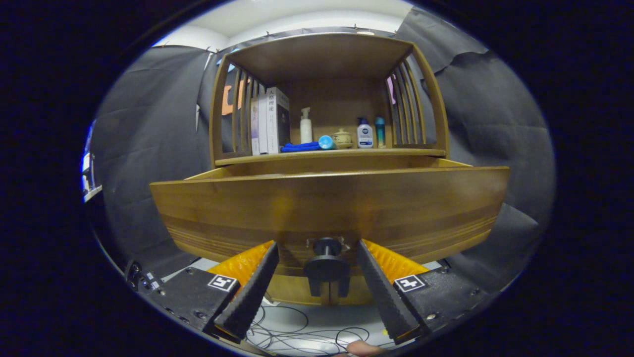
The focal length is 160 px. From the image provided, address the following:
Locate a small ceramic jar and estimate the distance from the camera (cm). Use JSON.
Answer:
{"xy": [342, 138], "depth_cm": 53.6}

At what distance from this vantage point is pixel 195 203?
0.441 ft

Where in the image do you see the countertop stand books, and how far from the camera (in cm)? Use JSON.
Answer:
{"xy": [270, 121], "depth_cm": 46.5}

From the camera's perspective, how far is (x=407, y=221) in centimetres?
13.1

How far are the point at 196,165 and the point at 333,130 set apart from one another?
99.4 centimetres

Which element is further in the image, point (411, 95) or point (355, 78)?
point (355, 78)

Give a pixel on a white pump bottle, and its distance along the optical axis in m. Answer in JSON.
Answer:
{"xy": [306, 127], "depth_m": 0.554}

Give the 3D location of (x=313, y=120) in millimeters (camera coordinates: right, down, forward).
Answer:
(-30, -275, 592)

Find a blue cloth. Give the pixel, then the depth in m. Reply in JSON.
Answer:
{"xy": [299, 147], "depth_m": 0.493}

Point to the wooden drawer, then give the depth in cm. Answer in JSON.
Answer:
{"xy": [327, 208], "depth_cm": 12.9}

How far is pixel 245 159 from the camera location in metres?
0.32

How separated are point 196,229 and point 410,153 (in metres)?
0.39

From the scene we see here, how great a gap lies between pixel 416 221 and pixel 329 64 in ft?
1.96

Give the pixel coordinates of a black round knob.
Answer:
(327,267)

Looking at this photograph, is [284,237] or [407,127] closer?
[284,237]

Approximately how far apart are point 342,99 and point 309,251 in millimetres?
631

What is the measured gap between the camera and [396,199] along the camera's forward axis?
0.12 meters

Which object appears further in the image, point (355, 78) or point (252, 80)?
point (355, 78)

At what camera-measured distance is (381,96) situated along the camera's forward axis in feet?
1.80

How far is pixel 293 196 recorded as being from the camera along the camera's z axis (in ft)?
0.42

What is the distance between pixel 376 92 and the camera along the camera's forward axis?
1.790 feet

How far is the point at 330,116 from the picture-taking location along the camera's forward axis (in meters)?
0.58

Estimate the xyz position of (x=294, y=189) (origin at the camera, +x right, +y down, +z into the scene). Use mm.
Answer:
(-21, 8, 126)
